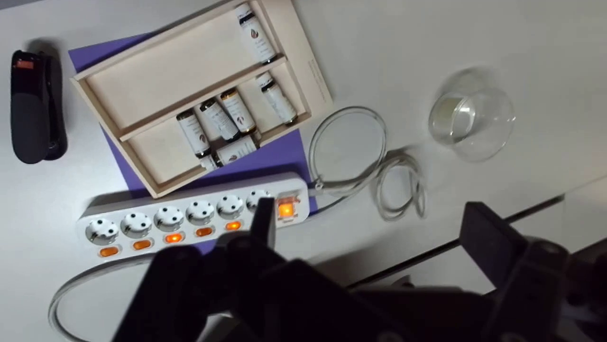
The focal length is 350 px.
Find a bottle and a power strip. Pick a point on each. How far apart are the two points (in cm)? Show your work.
Bottle: at (277, 99), depth ~ 48.4 cm
Power strip: at (127, 228), depth ~ 47.7 cm
Gap in the image plane ~ 27.2 cm
Depth gap = 48.4 - 47.7 = 0.7 cm
Distance = sqrt(gap in the image plane**2 + depth gap**2) = sqrt(27.2**2 + 0.7**2) = 27.2 cm
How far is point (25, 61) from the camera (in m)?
0.38
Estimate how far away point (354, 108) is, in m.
0.54
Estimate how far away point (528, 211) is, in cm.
73.1
